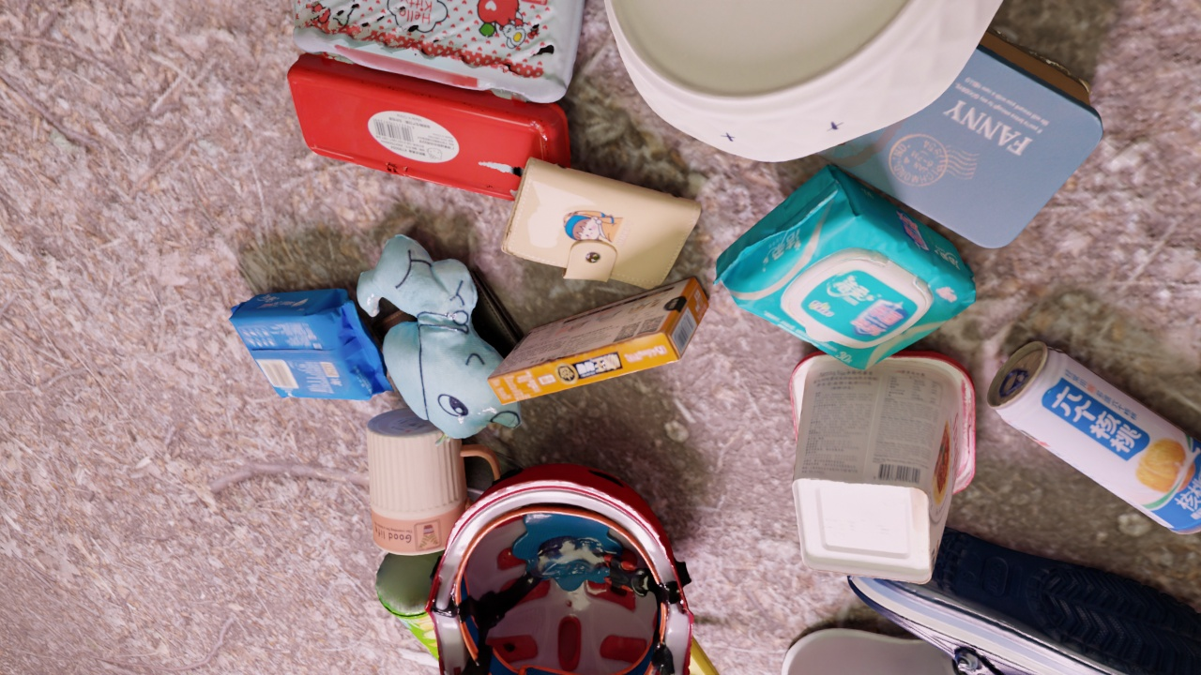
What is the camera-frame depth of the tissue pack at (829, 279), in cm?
50.0
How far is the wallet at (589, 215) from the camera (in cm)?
56.9
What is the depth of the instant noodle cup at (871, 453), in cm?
54.7
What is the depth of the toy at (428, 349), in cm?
66.8
